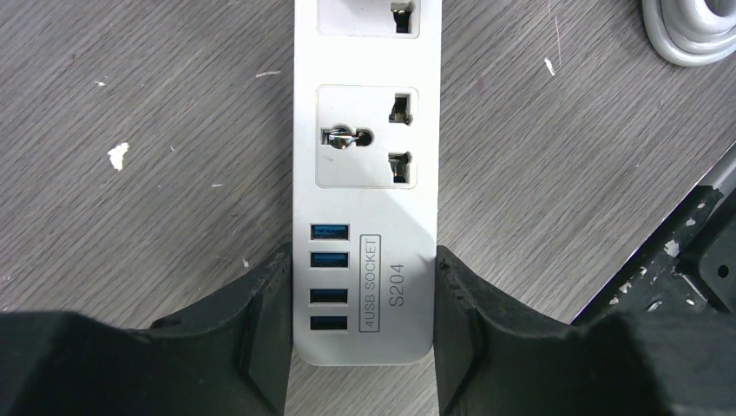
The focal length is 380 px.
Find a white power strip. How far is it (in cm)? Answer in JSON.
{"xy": [366, 41], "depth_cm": 12.1}
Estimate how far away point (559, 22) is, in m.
0.168
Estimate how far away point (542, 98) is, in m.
0.168
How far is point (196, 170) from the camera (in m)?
0.146
